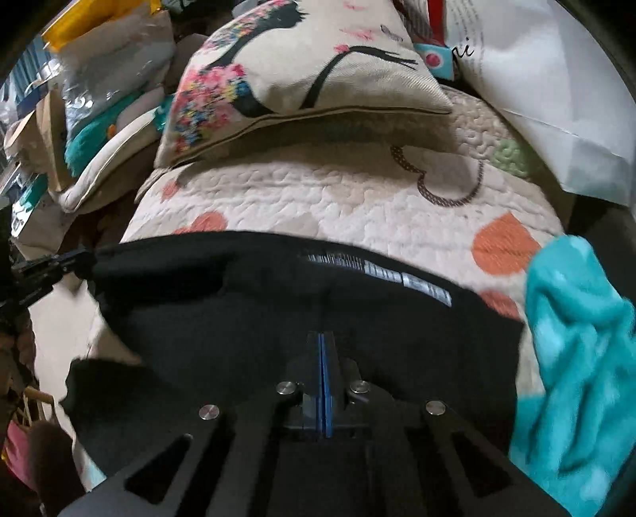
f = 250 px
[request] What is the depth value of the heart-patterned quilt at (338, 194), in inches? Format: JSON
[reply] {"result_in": 10.1}
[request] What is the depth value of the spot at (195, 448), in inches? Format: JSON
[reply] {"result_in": 1.8}
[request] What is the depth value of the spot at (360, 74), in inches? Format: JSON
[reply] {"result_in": 6.3}
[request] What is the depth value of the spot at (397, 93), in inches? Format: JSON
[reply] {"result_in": 6.4}
